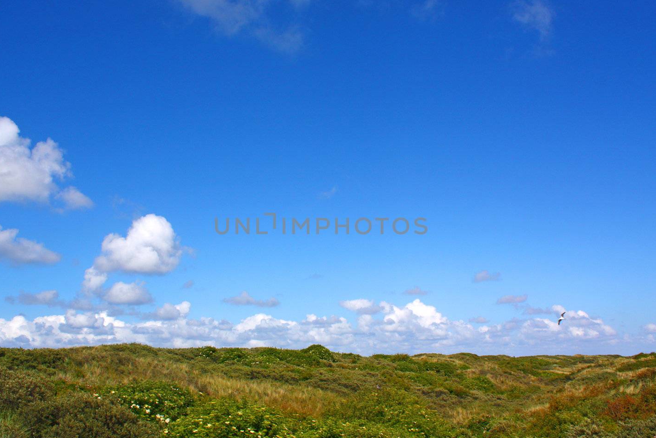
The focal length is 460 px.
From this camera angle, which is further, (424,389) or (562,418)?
(424,389)

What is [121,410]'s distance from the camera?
9858 millimetres

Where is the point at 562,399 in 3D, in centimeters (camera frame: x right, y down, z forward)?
(745, 578, 1469)

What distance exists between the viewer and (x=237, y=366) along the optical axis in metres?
24.9

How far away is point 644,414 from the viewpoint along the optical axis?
1116 centimetres

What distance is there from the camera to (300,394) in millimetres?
18537

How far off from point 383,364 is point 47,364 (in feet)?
79.6

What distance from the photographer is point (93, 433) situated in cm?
890

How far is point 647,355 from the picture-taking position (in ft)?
126

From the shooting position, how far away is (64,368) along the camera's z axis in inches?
654

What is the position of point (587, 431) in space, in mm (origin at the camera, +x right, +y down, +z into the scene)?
(6200, 5082, 11005)

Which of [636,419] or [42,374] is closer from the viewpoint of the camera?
[636,419]

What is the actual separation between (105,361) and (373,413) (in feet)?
36.9

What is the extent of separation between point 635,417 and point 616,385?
18.0 feet

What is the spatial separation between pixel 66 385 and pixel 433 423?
1127cm

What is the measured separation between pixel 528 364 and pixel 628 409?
38.8 metres

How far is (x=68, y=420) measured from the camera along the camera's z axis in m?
8.99

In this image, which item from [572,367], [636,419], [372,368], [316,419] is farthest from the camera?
[572,367]

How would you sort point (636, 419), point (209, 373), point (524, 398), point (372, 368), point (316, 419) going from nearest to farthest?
1. point (636, 419)
2. point (316, 419)
3. point (209, 373)
4. point (524, 398)
5. point (372, 368)

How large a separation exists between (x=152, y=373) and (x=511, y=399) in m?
19.6

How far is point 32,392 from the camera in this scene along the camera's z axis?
10.4 metres

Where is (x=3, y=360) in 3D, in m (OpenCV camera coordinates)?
(-11.18, 4.89, 15.50)

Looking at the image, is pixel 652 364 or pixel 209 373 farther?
pixel 652 364
